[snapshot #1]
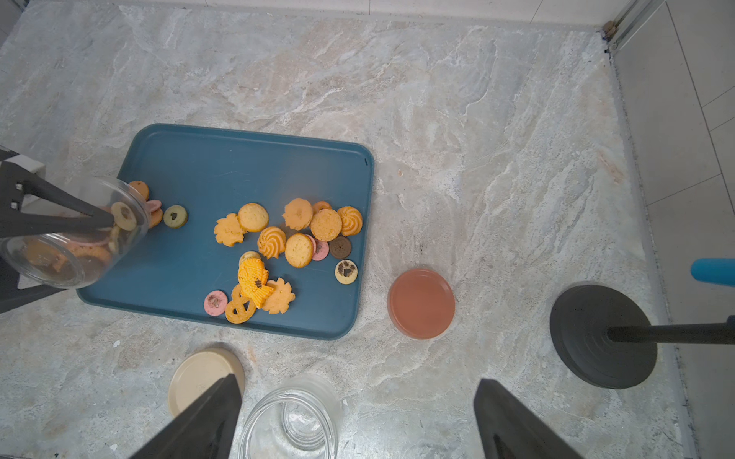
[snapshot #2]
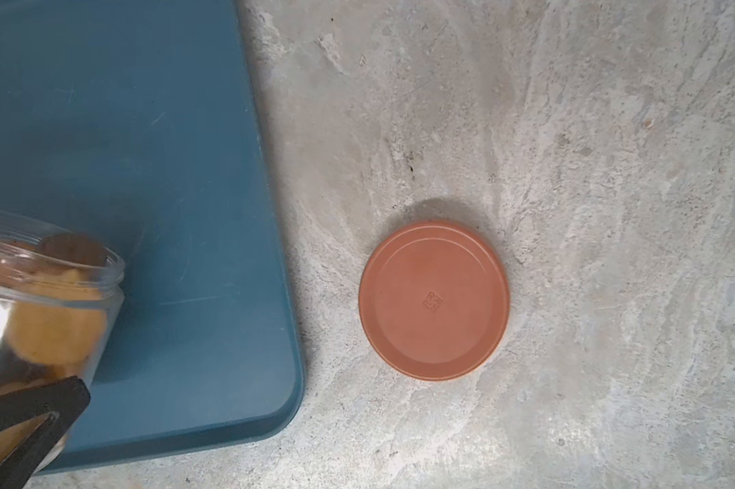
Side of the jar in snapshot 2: left.
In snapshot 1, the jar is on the left.
